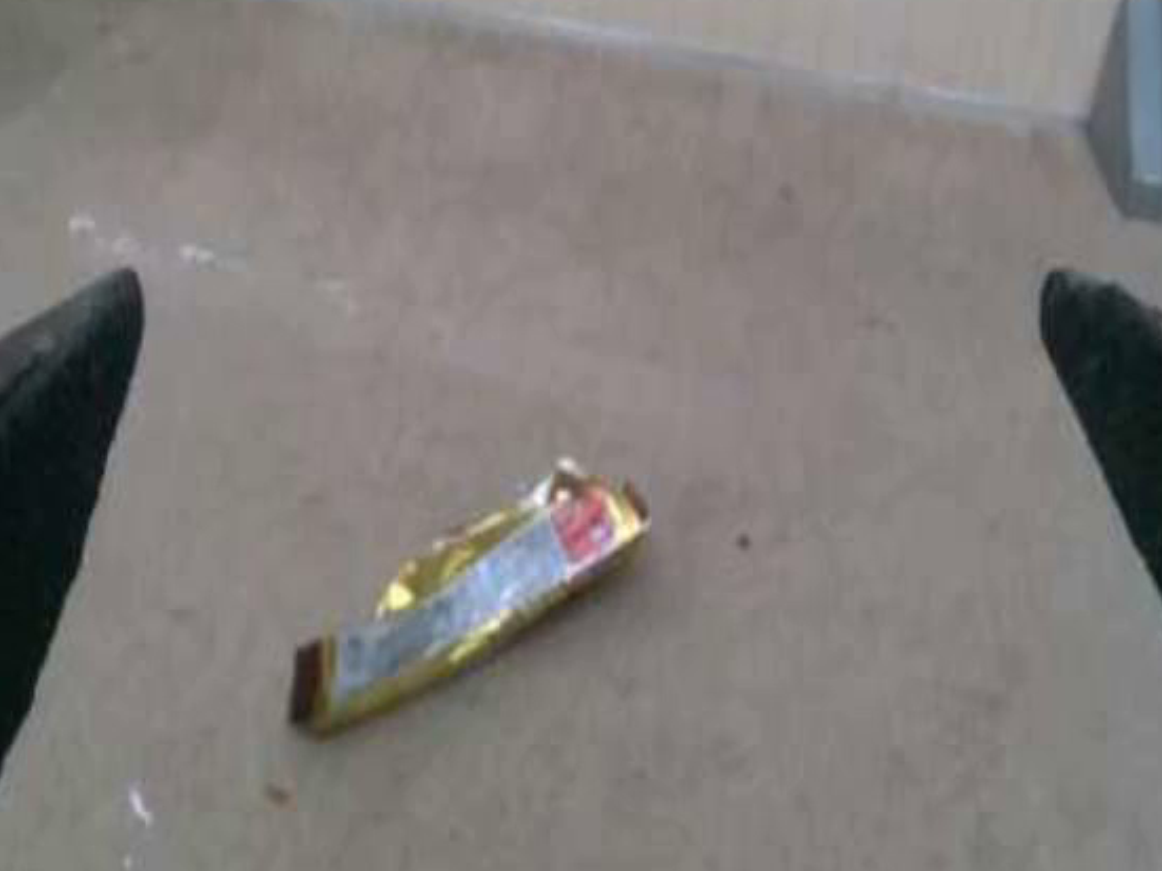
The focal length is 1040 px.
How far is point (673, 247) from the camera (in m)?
0.79
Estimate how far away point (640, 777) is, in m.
0.47
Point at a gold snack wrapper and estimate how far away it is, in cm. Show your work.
Pixel: (473, 597)
Edge pixels: (289, 712), (629, 485)
Apparent span = sqrt((629 - 289)^2 + (712 - 485)^2) = 409 px
Actual span ≈ 19.2 cm
Depth = focal length * actual span / apparent span = 1040 * 19.2 / 409 = 48.8 cm
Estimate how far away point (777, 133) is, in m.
0.94
